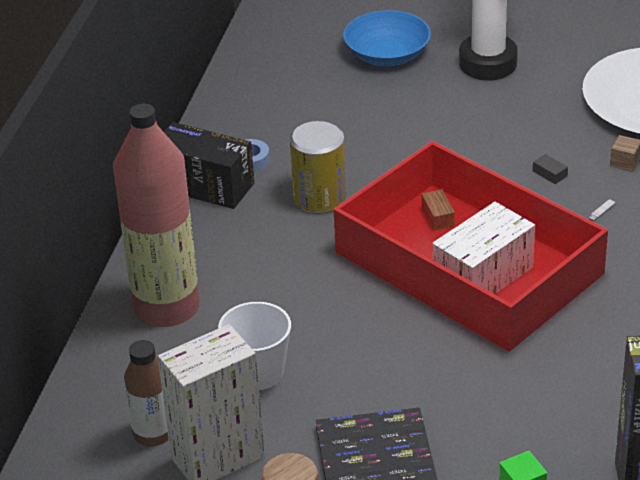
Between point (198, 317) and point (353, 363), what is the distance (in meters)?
0.22

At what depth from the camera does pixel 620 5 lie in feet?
9.38

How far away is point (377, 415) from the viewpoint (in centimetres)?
215.2

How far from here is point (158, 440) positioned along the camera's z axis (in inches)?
84.23

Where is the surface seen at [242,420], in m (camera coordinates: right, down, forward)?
(-0.090, 0.209, 2.065)

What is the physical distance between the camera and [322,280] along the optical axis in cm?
236.7

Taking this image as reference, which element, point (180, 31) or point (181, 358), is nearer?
point (181, 358)

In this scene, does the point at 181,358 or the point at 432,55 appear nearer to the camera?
the point at 181,358

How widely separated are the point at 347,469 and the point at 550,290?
373 millimetres

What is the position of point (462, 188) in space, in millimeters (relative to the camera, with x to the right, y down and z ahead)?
(197, -71, 2468)

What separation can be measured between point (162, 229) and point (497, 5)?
28.22 inches

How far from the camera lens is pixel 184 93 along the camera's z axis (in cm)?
290.4

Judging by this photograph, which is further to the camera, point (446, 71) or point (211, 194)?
point (446, 71)

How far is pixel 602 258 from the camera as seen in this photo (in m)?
2.33

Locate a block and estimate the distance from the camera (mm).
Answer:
(438, 210), 2426 mm

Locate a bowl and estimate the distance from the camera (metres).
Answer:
(387,37), 2.803 metres

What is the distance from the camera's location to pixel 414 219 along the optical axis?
2454 mm

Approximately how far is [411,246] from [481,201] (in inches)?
4.87

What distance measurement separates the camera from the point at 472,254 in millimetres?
2277
